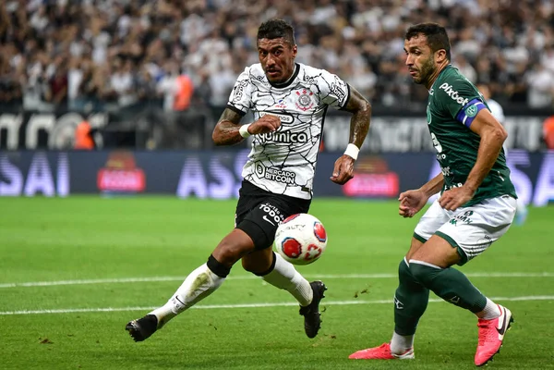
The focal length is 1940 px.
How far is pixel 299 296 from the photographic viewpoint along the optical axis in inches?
601

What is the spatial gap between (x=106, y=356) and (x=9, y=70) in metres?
40.4

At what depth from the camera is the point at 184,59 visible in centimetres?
5062

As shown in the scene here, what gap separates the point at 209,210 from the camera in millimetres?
39125

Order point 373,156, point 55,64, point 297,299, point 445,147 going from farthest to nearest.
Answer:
point 55,64, point 373,156, point 297,299, point 445,147

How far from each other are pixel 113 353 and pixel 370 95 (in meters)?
33.2

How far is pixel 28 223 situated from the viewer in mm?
33344

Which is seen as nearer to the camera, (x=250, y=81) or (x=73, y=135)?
(x=250, y=81)

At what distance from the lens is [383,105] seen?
44.7 meters

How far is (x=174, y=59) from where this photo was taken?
5031 cm

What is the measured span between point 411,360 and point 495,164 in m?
1.48

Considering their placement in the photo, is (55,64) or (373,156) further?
(55,64)

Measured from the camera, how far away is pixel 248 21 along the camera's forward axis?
171 ft

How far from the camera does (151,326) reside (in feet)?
43.4

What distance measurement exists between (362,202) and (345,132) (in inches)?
74.5

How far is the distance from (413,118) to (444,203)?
107 feet

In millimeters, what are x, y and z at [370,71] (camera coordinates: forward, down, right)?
(47375, -2764, 2291)

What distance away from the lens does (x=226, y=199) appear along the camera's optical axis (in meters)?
44.5

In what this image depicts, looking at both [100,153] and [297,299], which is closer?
[297,299]

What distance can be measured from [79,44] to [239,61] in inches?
237

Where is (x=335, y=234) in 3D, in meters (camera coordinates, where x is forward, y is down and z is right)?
(31.02, 0.79, 0.94)

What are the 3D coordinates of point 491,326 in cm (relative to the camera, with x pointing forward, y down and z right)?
(1287, 94, 143)

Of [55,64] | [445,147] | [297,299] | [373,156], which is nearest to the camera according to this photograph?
[445,147]
